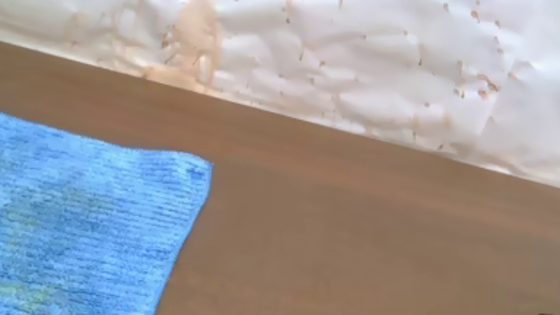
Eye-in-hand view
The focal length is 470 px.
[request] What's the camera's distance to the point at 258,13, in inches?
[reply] Somewhere near 22.2 inches.
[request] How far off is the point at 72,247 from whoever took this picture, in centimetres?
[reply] The depth is 32.3 centimetres.
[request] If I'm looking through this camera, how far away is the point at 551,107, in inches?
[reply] About 23.6 inches from the camera.
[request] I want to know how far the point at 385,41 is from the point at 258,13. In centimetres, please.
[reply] Around 15.5 centimetres, point to point.
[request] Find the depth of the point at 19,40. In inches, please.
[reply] Looks like 23.2 inches.
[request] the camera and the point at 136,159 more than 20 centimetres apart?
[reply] Yes
